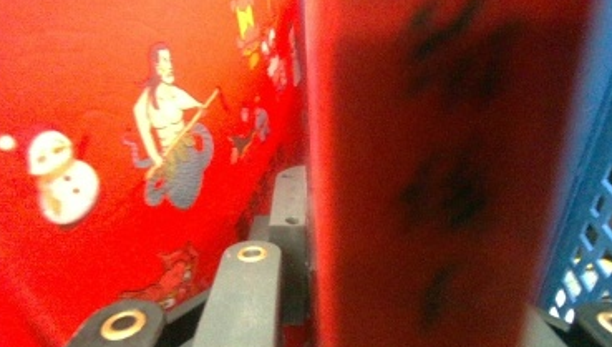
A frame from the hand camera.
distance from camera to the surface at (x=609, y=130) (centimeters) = 18.0
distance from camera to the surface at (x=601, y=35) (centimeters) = 17.0
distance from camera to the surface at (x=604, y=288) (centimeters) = 18.3
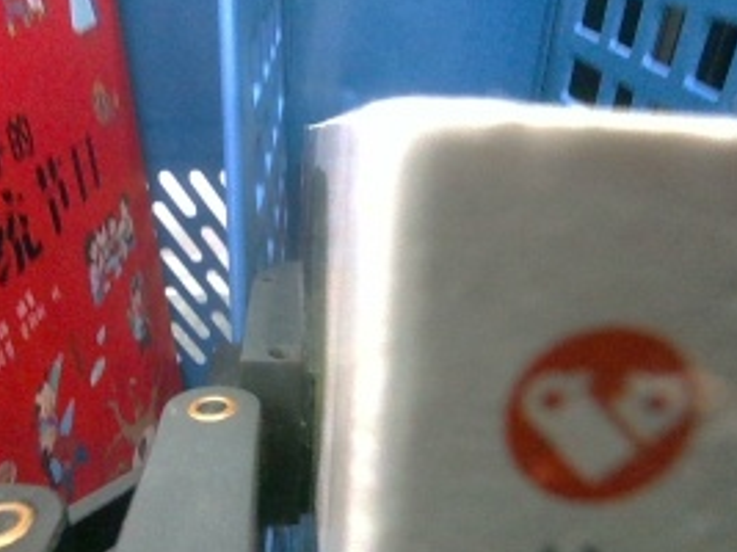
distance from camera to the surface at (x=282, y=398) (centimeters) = 7.4
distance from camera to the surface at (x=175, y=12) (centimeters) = 17.5
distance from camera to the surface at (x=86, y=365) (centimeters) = 15.6
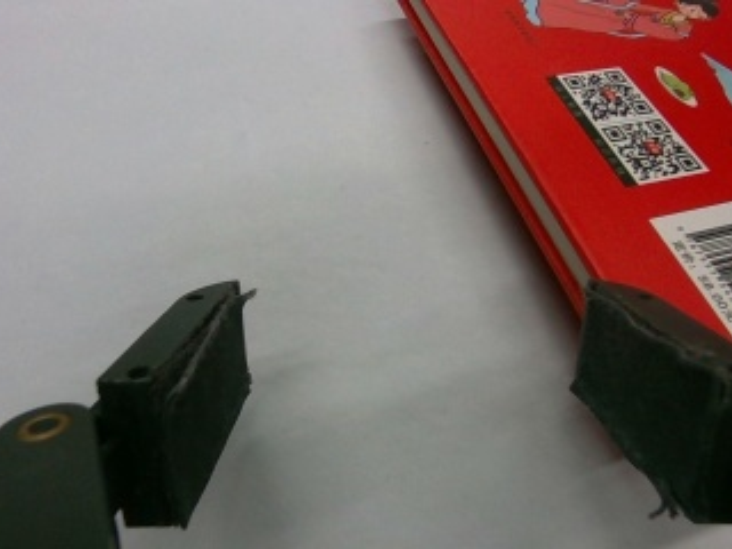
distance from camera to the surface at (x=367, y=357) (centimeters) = 12.0
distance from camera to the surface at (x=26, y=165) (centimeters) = 14.0
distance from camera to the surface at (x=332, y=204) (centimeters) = 14.2
